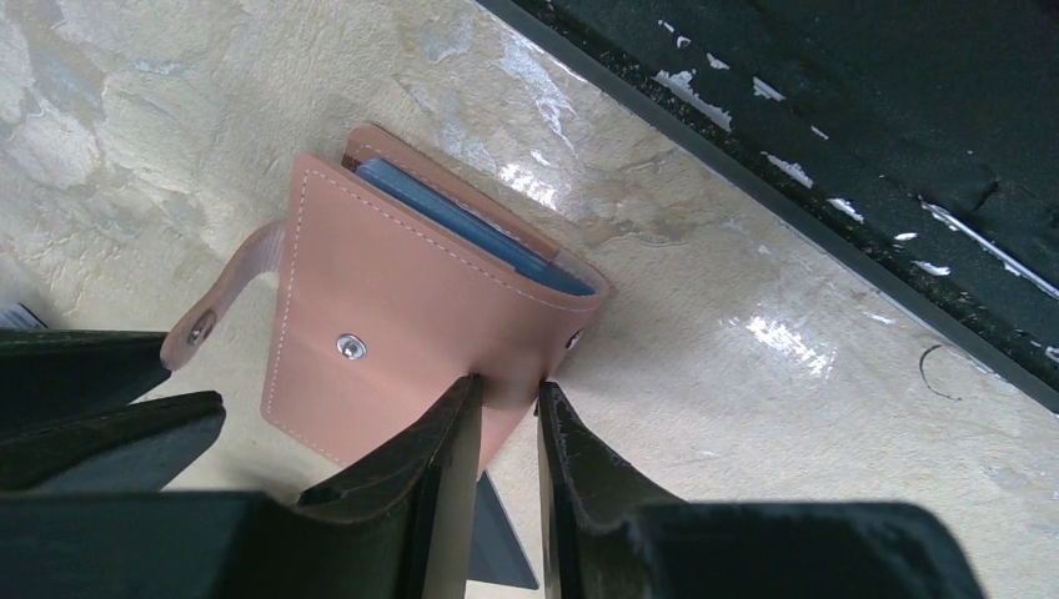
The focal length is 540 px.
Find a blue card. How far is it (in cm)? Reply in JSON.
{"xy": [475, 225], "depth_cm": 13.0}
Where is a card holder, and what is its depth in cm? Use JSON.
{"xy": [401, 311], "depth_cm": 14.0}
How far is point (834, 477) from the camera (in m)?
0.143
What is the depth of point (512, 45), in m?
0.111
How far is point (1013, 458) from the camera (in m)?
0.124
